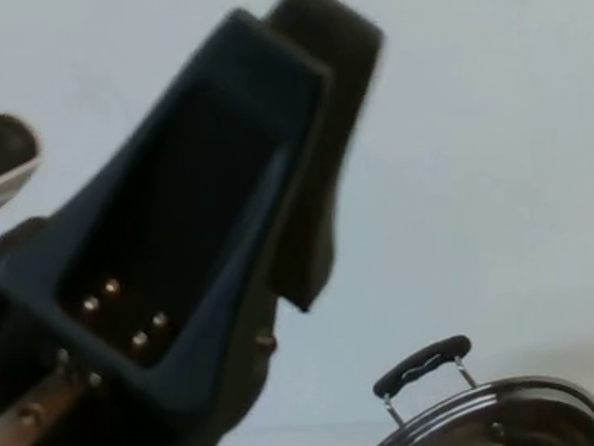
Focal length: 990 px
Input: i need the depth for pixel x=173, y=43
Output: 0.858 m
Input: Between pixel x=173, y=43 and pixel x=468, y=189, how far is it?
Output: 0.285 m
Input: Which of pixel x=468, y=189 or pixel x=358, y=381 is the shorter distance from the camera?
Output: pixel x=468, y=189
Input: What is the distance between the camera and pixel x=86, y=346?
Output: 0.197 m
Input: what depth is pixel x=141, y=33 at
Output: 0.873 m
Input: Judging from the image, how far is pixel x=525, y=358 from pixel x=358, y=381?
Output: 0.233 m
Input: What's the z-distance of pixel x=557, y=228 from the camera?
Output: 0.746 m
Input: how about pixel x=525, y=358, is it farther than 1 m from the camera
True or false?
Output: false
